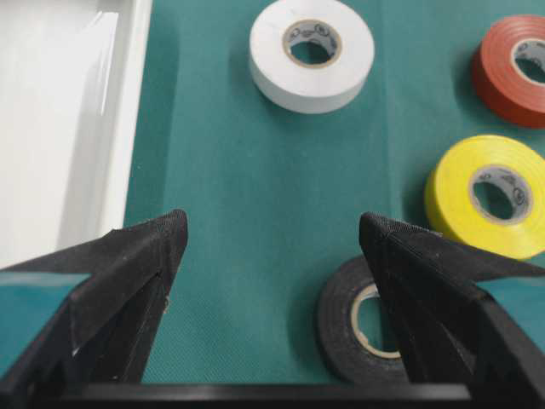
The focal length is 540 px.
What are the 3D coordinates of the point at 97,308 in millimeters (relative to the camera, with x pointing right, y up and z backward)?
(-32, -21, -106)

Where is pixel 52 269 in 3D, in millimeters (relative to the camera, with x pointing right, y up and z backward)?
(-42, -14, -108)

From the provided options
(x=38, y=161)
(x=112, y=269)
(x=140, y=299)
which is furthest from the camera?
(x=38, y=161)

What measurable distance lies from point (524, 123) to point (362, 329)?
0.544 feet

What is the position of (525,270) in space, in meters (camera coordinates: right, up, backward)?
(0.050, -0.013, -0.102)

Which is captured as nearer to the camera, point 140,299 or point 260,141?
point 140,299

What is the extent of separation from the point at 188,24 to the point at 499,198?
8.60 inches

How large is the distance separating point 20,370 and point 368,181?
250 mm

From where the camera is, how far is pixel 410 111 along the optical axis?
0.334 m

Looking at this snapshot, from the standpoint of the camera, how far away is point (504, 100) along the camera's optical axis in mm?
325

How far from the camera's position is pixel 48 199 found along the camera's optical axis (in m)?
0.294

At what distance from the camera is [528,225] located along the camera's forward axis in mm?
290

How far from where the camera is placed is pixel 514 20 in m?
0.343

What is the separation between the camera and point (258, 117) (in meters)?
0.324

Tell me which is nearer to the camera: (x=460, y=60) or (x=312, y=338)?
(x=312, y=338)

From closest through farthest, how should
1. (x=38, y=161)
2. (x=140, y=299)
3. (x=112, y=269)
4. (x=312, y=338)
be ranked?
(x=112, y=269), (x=140, y=299), (x=312, y=338), (x=38, y=161)

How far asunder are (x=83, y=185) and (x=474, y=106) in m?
0.241

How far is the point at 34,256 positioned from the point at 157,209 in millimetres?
68

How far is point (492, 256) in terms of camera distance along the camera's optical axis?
4.41 inches

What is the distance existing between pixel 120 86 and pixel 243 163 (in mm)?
80

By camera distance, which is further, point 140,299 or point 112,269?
point 140,299

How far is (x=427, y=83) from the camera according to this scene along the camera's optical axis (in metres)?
0.343

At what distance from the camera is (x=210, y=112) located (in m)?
0.323
